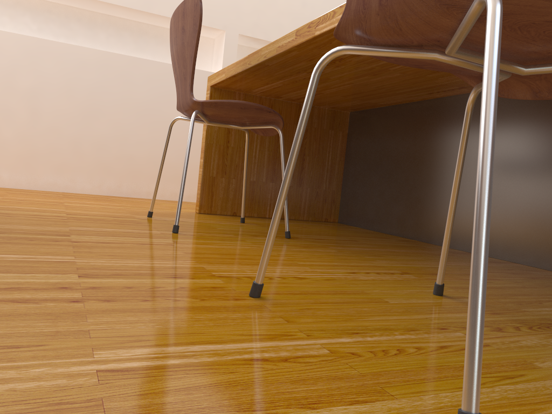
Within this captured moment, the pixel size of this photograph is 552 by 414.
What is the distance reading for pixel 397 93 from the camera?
1829mm

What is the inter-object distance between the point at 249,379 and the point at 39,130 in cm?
250

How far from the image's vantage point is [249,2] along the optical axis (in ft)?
9.65

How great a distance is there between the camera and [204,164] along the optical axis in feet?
6.87

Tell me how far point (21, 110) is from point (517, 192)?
2.34 meters

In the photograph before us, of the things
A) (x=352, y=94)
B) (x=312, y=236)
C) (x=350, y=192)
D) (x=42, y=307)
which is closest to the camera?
(x=42, y=307)

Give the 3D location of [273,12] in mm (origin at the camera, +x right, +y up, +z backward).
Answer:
(-15, 1224, -3011)

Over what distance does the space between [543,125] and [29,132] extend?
2.36 meters

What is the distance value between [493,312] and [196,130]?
7.70 feet

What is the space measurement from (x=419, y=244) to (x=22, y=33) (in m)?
2.39

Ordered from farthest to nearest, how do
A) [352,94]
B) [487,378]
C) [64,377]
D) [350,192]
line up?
[350,192] > [352,94] > [487,378] > [64,377]

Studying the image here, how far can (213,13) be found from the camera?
2.85 m

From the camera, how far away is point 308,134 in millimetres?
2296

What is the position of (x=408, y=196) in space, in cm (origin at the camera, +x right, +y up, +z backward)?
(54, 4, -195)

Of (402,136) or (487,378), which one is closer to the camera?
(487,378)

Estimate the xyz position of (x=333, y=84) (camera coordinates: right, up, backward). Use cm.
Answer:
(22, 46, -179)

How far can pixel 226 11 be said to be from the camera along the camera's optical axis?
2.88 m

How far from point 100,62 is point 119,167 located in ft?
1.91

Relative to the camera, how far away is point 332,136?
2352 mm

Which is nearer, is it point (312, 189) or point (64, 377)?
point (64, 377)

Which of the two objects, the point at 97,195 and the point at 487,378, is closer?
the point at 487,378

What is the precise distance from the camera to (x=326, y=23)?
118cm

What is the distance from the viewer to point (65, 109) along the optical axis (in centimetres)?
257
